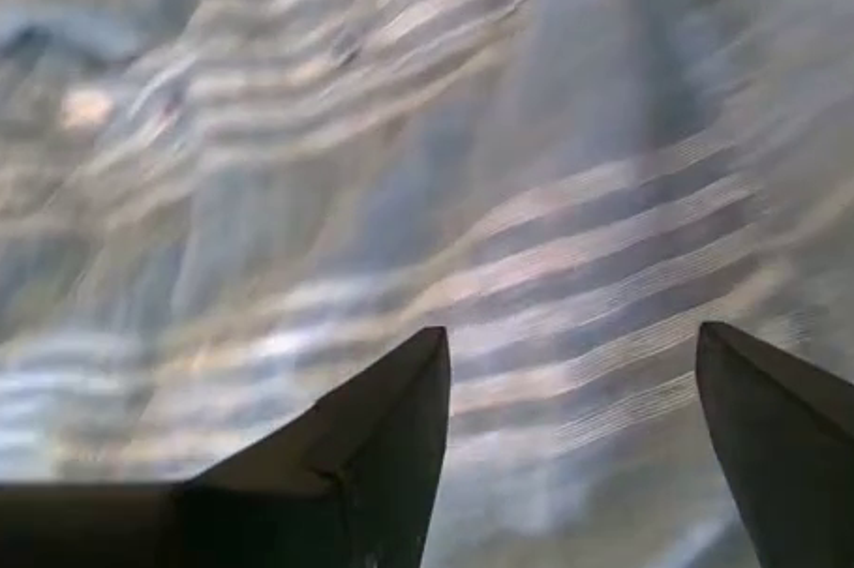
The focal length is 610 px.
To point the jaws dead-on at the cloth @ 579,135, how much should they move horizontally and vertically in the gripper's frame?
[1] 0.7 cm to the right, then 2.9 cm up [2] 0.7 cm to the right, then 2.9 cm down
1
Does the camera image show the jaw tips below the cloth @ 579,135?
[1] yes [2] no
1
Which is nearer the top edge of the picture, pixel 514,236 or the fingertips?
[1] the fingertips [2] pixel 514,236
2
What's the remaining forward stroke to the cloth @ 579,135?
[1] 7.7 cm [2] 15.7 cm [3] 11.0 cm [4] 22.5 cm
1
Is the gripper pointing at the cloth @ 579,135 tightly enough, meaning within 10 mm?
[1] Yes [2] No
2
